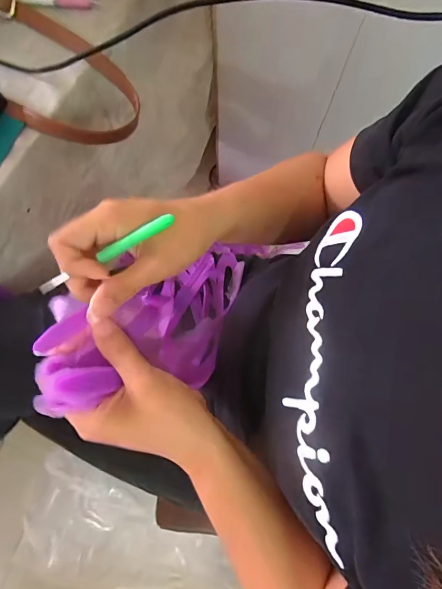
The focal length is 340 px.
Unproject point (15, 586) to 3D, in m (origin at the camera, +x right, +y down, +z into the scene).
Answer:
(-0.746, 1.062, 1.249)

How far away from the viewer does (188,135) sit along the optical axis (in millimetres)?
754

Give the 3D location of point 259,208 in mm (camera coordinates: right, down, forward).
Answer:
(34, -76, 304)

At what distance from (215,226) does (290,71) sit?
58.4cm

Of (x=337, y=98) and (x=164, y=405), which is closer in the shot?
(x=164, y=405)

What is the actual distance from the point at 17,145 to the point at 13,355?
0.261m

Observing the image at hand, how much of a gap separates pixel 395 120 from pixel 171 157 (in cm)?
52.9

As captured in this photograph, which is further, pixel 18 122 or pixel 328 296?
pixel 18 122

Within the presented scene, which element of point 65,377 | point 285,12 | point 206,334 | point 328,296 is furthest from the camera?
point 285,12

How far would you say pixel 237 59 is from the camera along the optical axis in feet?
2.208

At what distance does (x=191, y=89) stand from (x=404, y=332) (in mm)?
663

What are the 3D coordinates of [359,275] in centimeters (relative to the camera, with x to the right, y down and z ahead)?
(9.4, -1.3, 23.6)

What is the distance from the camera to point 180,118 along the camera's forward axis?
0.673m

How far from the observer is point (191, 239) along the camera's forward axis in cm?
26.0

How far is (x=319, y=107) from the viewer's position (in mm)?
756

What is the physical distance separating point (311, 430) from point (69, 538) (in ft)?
2.270

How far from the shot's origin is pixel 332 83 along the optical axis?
69.2cm

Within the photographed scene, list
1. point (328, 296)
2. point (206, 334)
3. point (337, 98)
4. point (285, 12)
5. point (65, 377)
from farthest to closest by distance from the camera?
1. point (337, 98)
2. point (285, 12)
3. point (206, 334)
4. point (328, 296)
5. point (65, 377)

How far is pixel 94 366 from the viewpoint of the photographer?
240 mm

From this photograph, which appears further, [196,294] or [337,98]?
[337,98]

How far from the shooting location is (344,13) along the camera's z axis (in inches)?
21.45

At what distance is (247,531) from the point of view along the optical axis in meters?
0.256
